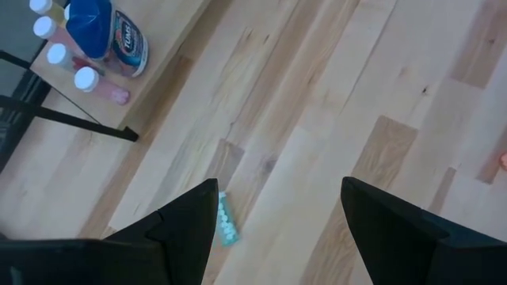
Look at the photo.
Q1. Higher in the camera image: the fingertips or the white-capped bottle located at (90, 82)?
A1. The white-capped bottle located at (90, 82)

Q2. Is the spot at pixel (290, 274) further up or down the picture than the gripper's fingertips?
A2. Down

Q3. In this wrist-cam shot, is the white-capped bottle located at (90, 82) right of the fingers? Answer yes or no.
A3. No

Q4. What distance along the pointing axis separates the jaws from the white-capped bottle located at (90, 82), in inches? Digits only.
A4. 7.6

